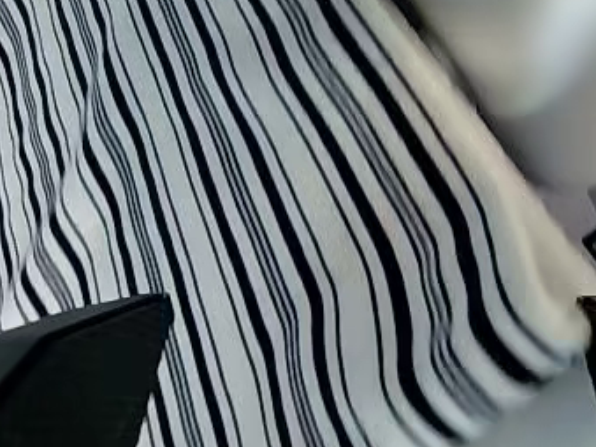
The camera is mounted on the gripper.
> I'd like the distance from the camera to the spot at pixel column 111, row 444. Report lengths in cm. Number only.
8.3
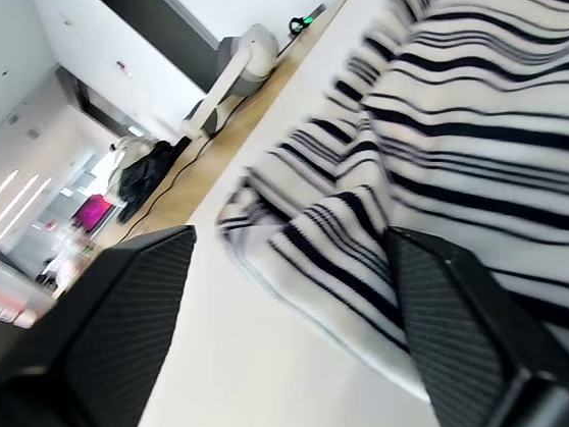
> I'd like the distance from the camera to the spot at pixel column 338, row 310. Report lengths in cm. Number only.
9.6
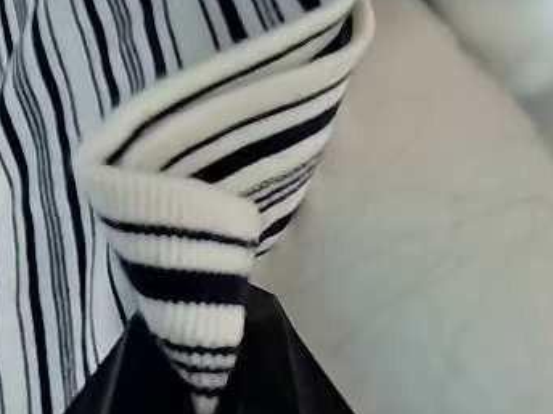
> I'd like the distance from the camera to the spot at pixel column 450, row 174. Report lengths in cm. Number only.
10.8
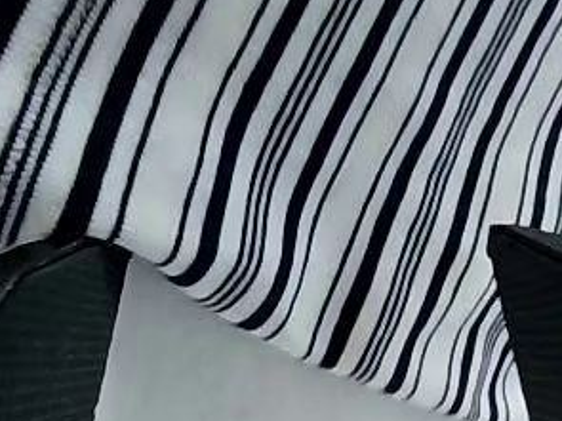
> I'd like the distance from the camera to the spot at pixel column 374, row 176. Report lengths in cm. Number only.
11.7
